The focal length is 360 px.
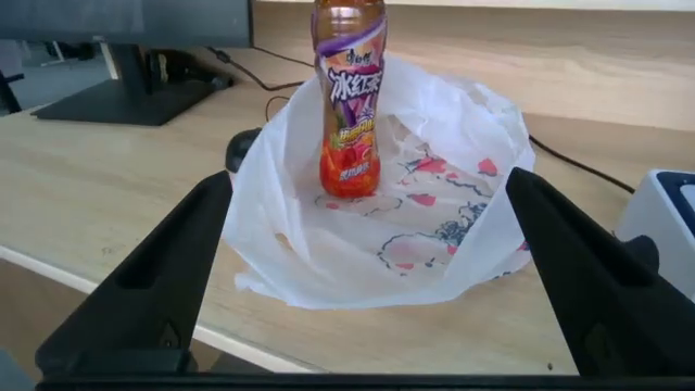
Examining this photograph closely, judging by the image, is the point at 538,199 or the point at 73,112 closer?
the point at 538,199

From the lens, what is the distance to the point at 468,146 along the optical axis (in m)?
0.45

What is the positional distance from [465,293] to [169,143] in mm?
461

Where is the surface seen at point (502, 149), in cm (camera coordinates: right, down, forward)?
(17.4, -5.3, 40.1)

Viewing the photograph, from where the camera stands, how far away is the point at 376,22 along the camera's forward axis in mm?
303

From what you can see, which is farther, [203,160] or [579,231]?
[203,160]

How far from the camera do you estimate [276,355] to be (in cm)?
24.2

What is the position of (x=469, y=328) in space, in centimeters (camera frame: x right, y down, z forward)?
(9.0, 9.6, 26.1)

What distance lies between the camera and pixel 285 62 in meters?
0.72

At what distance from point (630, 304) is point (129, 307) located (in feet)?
0.32

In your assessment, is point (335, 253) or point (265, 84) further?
point (265, 84)

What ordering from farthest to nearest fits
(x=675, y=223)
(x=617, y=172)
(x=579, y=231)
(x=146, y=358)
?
(x=617, y=172) → (x=675, y=223) → (x=579, y=231) → (x=146, y=358)

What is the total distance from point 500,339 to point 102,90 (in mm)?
820

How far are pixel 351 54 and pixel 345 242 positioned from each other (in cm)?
16.1

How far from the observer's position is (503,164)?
397mm

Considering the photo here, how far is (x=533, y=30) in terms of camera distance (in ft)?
1.78

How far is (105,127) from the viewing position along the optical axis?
58.9 cm

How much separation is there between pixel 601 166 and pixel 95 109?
0.80m

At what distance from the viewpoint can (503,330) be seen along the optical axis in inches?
10.27

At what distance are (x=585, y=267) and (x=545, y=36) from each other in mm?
585

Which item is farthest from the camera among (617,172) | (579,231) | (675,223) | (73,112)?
(73,112)

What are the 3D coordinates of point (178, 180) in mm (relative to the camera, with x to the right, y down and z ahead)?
(-208, -19, 445)

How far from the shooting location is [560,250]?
0.09 meters
